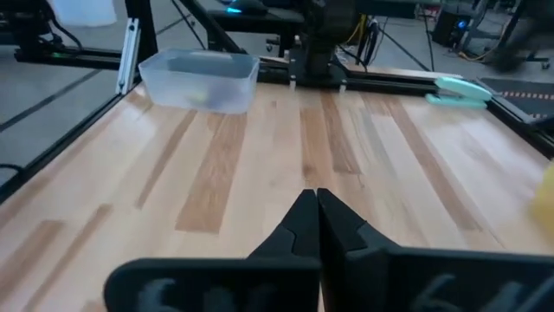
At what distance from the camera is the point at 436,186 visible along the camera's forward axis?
377mm

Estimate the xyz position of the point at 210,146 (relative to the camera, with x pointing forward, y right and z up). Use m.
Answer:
(0.411, -0.104, 0.016)

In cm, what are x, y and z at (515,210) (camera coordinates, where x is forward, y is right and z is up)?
(35.0, 29.4, -6.7)

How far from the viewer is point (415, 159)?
424mm

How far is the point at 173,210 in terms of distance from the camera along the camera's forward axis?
12.17 inches

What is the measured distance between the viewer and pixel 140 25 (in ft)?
1.786

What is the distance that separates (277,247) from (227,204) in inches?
10.60

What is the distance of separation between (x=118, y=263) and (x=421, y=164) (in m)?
0.399

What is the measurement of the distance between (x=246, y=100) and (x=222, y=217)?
0.230 m

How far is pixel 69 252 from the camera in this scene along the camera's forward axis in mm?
259

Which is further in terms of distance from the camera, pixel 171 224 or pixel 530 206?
pixel 530 206

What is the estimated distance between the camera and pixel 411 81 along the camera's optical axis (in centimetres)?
64.5

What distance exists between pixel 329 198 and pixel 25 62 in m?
0.780

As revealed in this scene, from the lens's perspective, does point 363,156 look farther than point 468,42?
No

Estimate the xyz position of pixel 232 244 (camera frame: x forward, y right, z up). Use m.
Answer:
(0.280, -0.049, -0.087)

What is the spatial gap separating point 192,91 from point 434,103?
1.606 ft

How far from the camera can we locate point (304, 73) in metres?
0.605

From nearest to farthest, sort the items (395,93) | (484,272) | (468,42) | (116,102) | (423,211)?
(484,272)
(423,211)
(116,102)
(395,93)
(468,42)

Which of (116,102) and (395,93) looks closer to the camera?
(116,102)

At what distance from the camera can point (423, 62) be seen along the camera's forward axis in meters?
3.272

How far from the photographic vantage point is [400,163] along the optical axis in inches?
16.26

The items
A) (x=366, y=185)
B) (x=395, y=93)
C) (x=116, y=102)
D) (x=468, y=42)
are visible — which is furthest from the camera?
(x=468, y=42)

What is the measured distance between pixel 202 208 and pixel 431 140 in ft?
1.261
